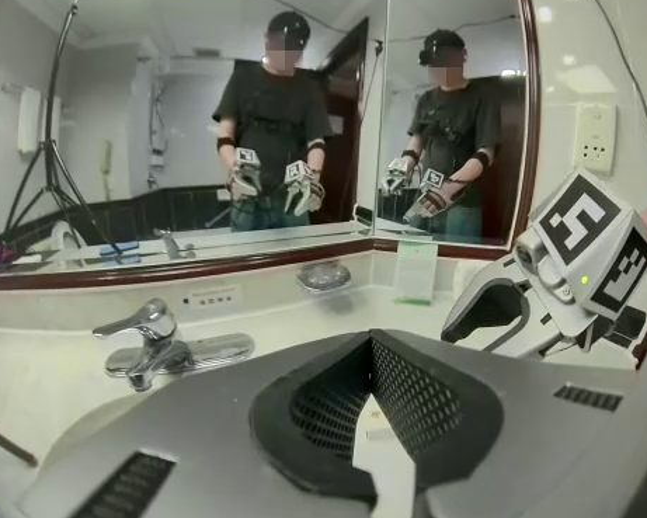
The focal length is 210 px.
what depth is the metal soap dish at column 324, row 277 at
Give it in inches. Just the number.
17.2
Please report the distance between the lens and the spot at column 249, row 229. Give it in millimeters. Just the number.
978
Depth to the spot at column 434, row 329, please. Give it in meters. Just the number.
0.385
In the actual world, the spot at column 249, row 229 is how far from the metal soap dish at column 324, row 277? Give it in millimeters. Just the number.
666
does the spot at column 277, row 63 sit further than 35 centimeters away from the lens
yes
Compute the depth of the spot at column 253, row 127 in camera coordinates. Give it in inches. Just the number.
31.6
